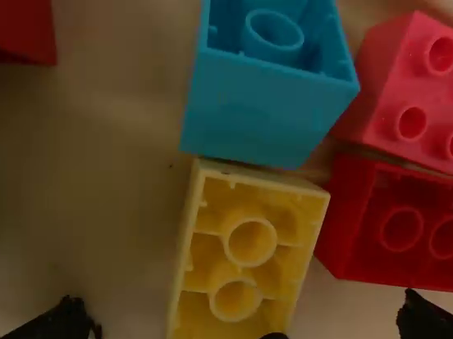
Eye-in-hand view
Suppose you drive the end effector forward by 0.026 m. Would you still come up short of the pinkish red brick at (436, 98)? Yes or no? no
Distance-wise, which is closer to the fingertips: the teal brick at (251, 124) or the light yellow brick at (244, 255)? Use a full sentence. In the comparison of the teal brick at (251, 124) and the light yellow brick at (244, 255), the gripper's nearest is the light yellow brick.
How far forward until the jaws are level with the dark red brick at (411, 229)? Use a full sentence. The axial distance from the jaws to the dark red brick at (411, 229) is 0.009 m.
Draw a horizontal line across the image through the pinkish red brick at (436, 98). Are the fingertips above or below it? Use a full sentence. The fingertips appear below the pinkish red brick at (436, 98) in the image.
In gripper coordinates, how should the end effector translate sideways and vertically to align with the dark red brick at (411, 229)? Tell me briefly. Move the gripper 0.050 m right and 0.024 m up.
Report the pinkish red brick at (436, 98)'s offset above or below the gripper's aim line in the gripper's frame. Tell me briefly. The gripper should go 0.060 m up.
